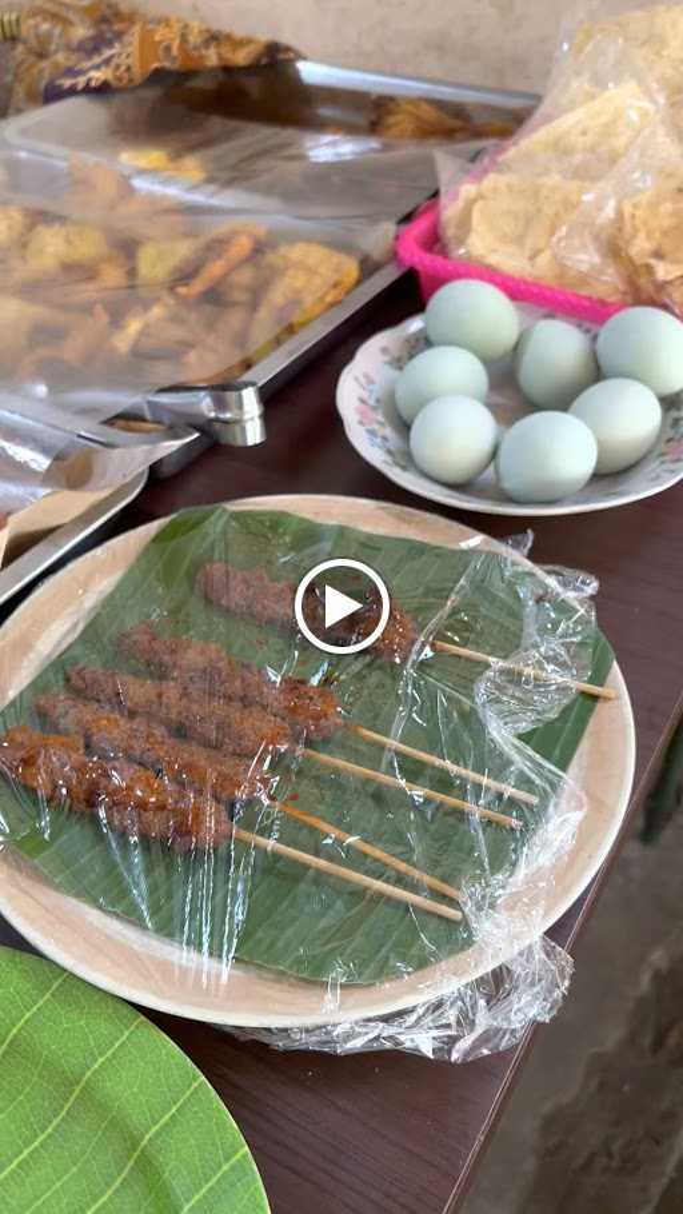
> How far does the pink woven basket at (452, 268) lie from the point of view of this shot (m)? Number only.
0.819
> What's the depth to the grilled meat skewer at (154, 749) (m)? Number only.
0.583
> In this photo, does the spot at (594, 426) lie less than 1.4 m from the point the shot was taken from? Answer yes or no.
Yes.
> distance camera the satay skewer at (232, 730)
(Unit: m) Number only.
0.590
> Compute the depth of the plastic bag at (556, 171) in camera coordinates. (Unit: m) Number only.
0.853
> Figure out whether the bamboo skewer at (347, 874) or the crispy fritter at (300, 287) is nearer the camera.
bamboo skewer
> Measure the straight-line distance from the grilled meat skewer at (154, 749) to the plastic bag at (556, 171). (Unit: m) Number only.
0.470
